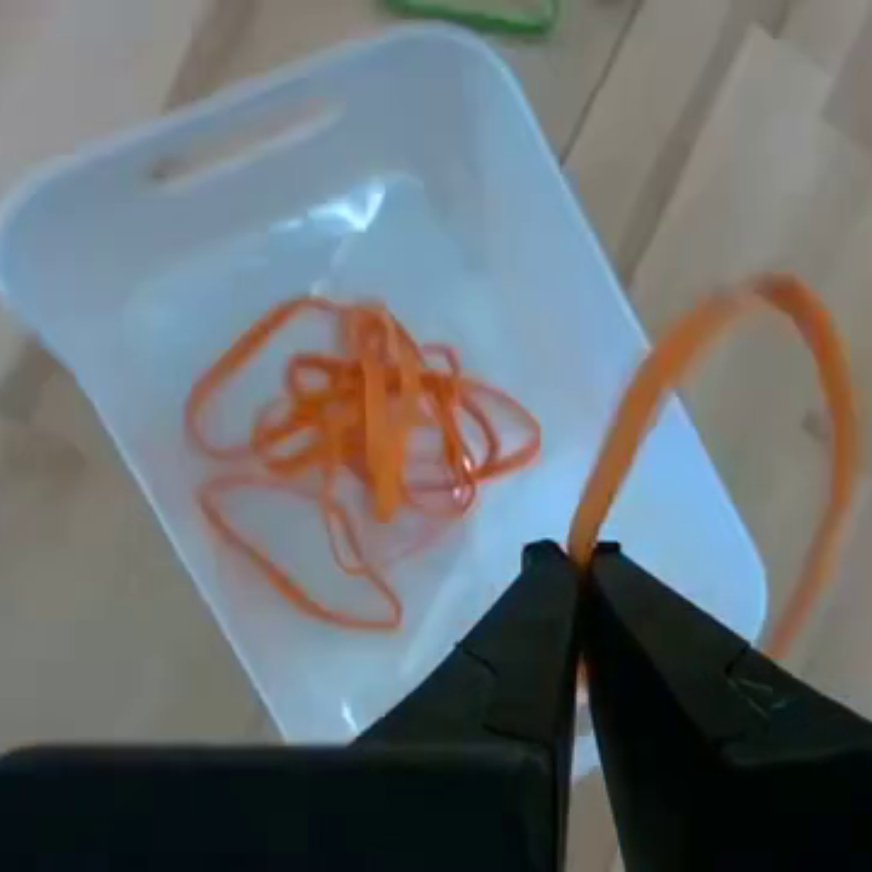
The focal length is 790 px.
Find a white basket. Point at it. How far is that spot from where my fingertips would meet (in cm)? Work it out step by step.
Where the fingertips would meet: pixel (581, 581), depth ≈ 11.0 cm
White basket: pixel (391, 197), depth ≈ 27.7 cm
Ahead = object depth - fingertip depth = 27.7 - 11.0 = 16.7 cm
Right of the fingertips ≈ -5.1 cm
Down from the fingertips ≈ -10.6 cm
Distance = sqrt(ahead^2 + right^2 + down^2) = sqrt(16.7^2 + (-5.1)^2 + (-10.6)^2) = 20.4 cm
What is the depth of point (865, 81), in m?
0.331
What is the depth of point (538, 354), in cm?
28.7
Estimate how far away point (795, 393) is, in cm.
31.8
